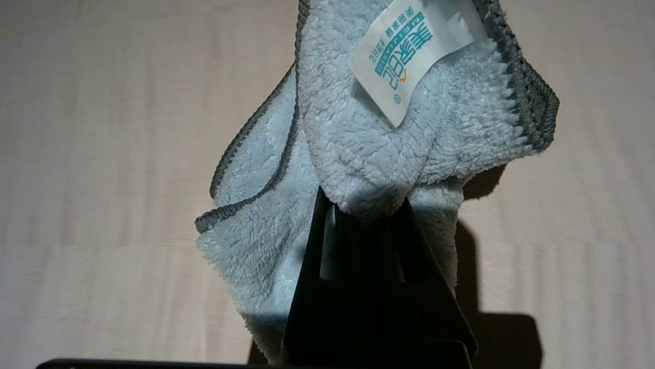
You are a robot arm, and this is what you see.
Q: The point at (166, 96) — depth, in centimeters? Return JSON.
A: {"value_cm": 23.3}
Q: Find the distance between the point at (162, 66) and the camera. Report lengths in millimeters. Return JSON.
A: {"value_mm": 238}
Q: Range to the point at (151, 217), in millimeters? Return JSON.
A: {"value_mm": 211}
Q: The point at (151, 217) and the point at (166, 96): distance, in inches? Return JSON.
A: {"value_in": 3.3}
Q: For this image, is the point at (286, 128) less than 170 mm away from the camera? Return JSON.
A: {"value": true}
